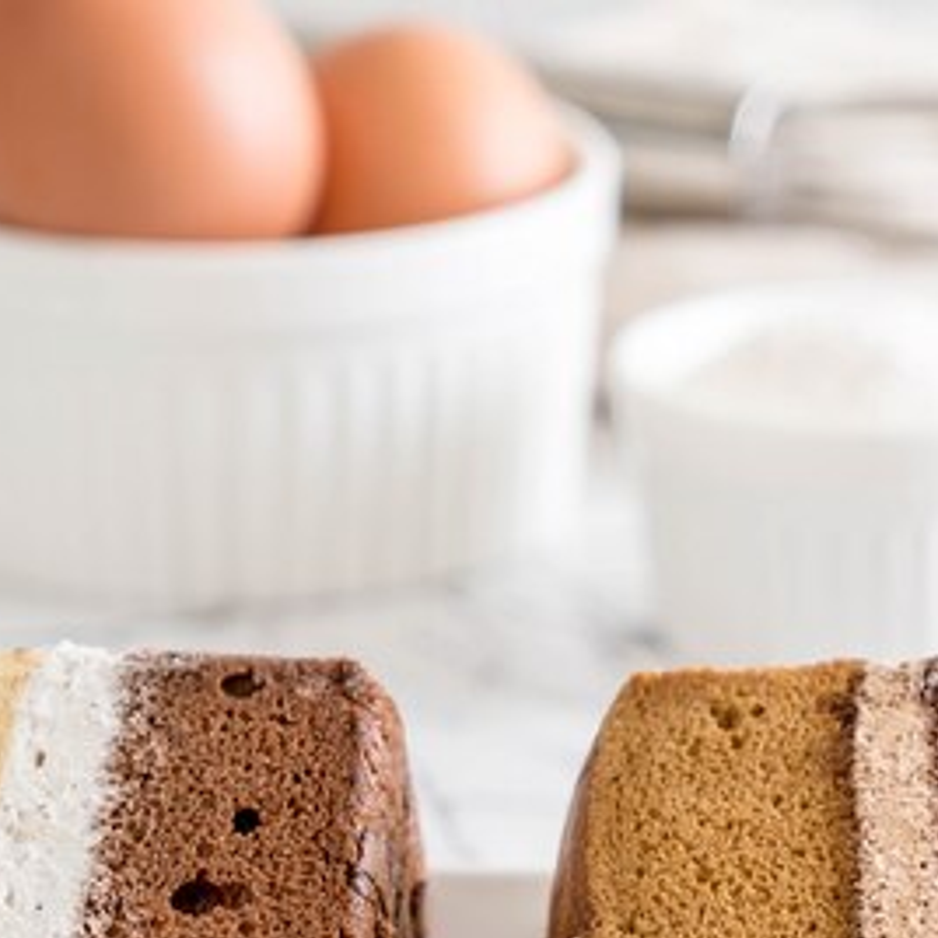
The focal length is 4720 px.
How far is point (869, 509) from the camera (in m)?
0.648
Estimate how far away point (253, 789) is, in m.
0.505
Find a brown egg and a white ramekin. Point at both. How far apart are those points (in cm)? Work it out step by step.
Brown egg: pixel (428, 127), depth ≈ 67.4 cm
White ramekin: pixel (246, 386), depth ≈ 66.9 cm
Offset in the image plane ≈ 4.5 cm
Depth offset = 67.4 − 66.9 = 0.5 cm
Straight-line distance = √(offset in the image plane² + depth offset²) = √(4.5² + 0.5²) = 4.5 cm
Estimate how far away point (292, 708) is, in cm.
51.3
